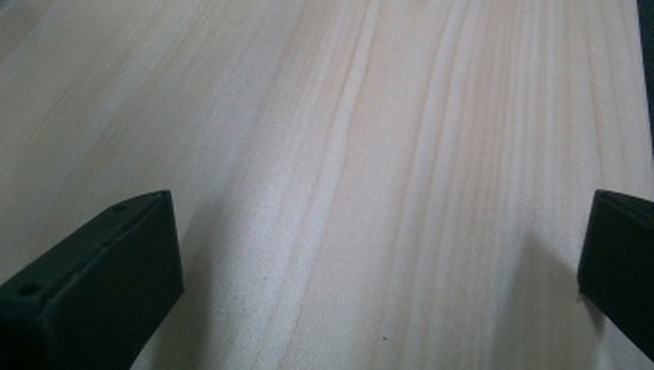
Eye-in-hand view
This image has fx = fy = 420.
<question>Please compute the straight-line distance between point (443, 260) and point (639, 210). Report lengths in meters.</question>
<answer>0.044 m</answer>
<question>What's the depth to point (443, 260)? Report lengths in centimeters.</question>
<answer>10.1 cm</answer>
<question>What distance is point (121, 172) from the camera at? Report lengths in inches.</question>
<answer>4.4 in</answer>
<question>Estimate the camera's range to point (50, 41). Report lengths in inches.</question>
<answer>5.2 in</answer>
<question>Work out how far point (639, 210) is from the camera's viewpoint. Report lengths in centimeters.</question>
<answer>6.7 cm</answer>
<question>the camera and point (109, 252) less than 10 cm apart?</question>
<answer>yep</answer>
